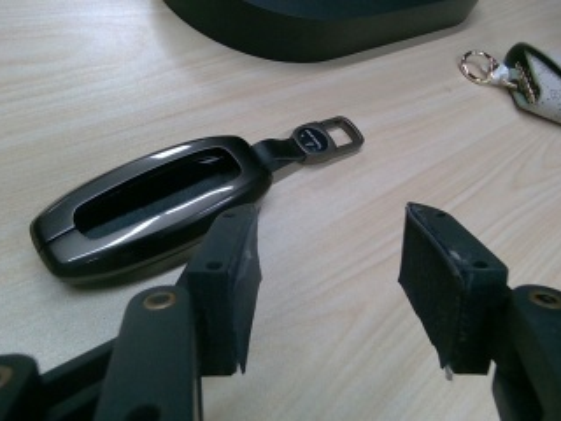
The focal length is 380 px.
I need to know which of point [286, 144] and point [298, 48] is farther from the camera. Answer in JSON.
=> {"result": "point [298, 48]"}
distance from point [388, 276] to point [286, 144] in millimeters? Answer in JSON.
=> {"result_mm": 76}
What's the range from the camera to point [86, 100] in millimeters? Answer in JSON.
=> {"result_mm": 172}
